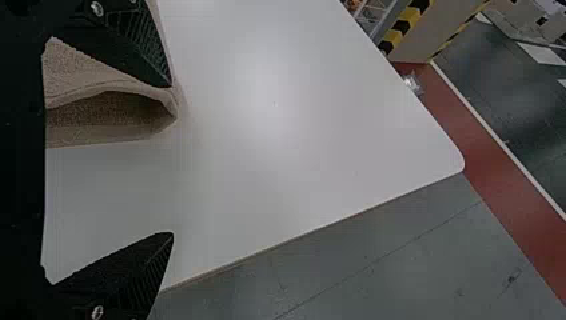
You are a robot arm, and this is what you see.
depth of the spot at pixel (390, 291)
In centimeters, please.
127.0 centimeters
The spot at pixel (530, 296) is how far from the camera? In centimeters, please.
163.9 centimeters
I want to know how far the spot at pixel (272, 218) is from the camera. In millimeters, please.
263 millimeters
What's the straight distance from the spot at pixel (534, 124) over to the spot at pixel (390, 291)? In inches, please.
124.2 inches
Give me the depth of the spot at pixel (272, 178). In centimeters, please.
28.8 centimeters
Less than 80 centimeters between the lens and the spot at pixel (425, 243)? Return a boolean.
false
